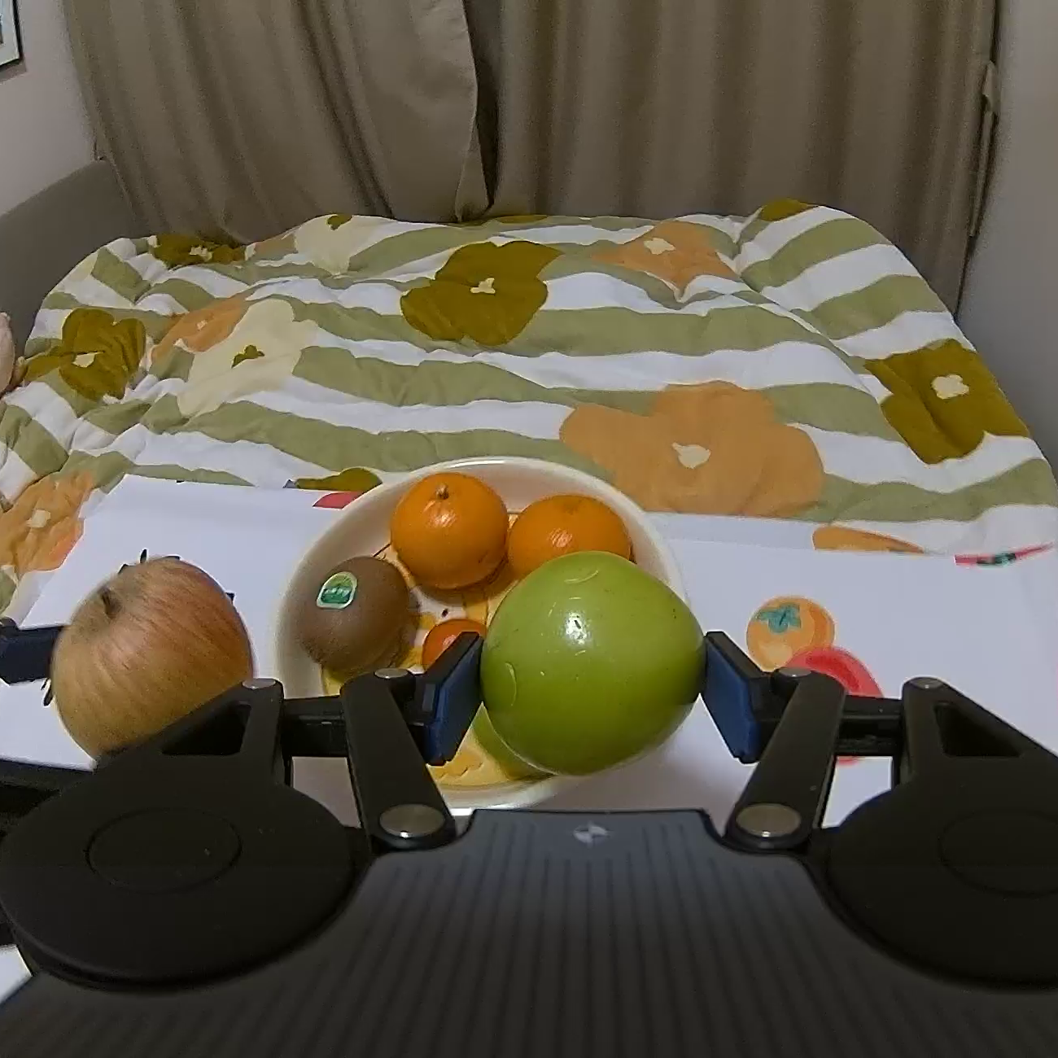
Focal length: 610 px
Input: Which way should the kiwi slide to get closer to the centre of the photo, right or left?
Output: right
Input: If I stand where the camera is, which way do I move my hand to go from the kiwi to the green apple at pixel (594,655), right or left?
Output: right
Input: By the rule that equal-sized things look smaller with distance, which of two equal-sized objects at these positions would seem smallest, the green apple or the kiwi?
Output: the kiwi
